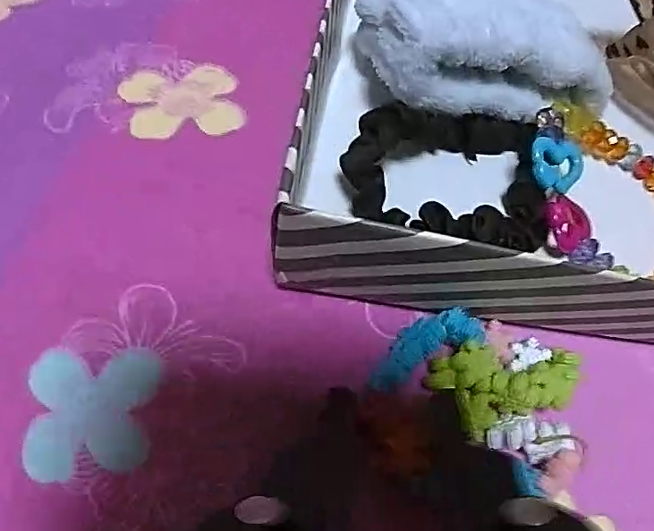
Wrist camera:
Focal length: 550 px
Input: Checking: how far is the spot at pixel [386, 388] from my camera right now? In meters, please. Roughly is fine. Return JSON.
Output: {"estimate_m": 0.13}
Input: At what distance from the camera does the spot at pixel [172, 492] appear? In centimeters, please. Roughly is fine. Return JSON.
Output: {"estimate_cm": 12}
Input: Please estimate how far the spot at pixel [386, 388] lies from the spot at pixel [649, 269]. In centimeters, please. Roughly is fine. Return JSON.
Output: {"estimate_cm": 10}
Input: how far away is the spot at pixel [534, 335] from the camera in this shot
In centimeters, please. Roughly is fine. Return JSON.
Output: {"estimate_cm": 14}
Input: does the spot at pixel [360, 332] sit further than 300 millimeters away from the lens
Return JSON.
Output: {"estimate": false}
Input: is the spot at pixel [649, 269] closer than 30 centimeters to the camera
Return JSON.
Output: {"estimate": true}
